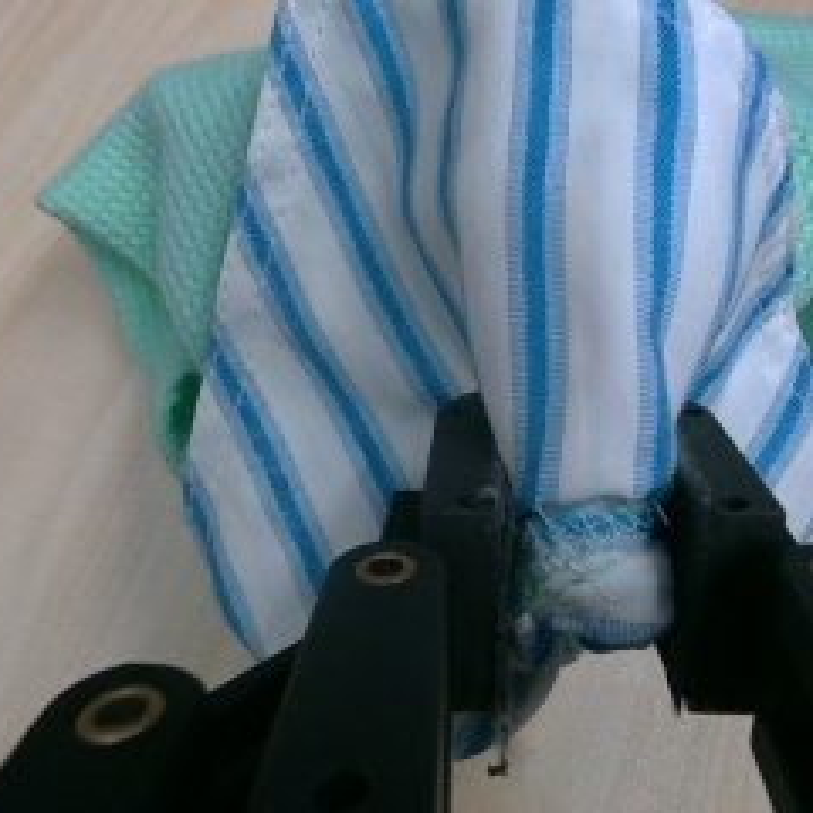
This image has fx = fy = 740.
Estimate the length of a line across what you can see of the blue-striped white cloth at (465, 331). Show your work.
Actual size ≈ 8.4 cm
Edges: (218, 331), (797, 331)
Size in the image = 797 - 218 = 579 px
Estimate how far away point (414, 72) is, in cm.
9.5
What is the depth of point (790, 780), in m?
0.069
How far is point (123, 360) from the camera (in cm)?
15.5
